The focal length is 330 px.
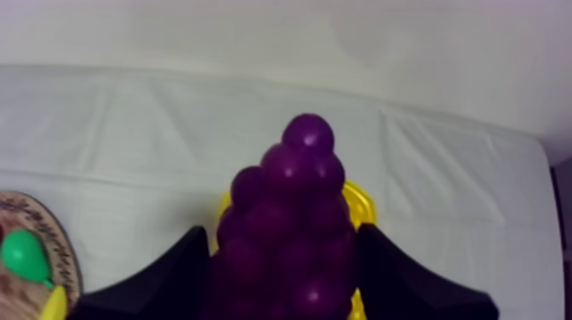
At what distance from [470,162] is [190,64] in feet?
1.654

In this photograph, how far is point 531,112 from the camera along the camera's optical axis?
1.754 ft

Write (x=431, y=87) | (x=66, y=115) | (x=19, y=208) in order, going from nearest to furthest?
(x=19, y=208) < (x=66, y=115) < (x=431, y=87)

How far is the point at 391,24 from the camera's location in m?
0.394

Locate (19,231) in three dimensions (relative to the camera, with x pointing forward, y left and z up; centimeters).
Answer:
(31.7, 36.4, -9.2)

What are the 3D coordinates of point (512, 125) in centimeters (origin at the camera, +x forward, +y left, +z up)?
(57.8, -45.3, 7.5)

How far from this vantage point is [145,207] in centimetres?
40.9

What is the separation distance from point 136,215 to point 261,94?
25.7 cm

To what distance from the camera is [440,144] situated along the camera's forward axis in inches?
21.05

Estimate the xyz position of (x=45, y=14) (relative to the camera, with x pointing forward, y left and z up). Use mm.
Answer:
(359, 379, 224)

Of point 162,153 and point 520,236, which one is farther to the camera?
point 520,236

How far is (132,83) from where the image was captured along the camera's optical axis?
463 millimetres

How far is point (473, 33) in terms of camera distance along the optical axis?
387 mm

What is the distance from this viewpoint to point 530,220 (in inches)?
20.76

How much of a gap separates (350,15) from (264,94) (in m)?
0.182

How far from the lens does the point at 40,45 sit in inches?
16.33

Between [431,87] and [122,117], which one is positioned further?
[431,87]

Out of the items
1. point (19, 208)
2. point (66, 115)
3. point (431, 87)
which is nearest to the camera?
point (19, 208)

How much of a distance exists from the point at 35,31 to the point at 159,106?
268 millimetres

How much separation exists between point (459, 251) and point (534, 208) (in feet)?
0.771

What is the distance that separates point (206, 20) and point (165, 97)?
5.35 inches

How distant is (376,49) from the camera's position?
44.0cm

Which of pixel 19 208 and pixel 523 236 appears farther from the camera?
pixel 523 236
